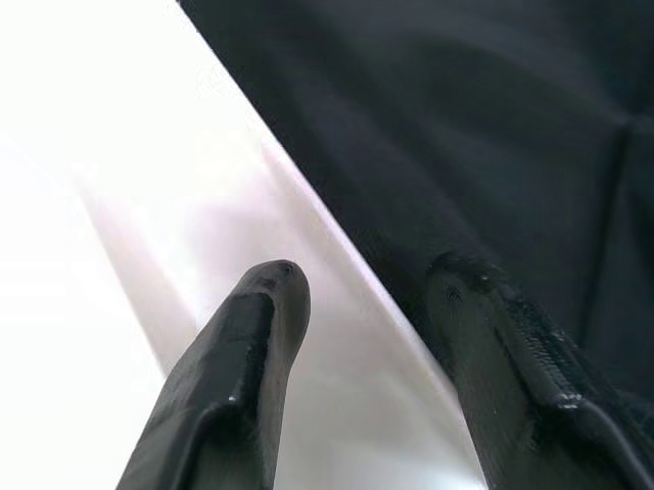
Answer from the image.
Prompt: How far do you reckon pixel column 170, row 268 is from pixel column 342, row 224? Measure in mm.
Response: The distance is about 62 millimeters.

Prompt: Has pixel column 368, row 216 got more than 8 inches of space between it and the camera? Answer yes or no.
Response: No

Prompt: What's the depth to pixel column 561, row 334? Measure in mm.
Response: Depth: 64 millimeters.

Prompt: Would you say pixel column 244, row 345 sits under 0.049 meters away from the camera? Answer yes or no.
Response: No

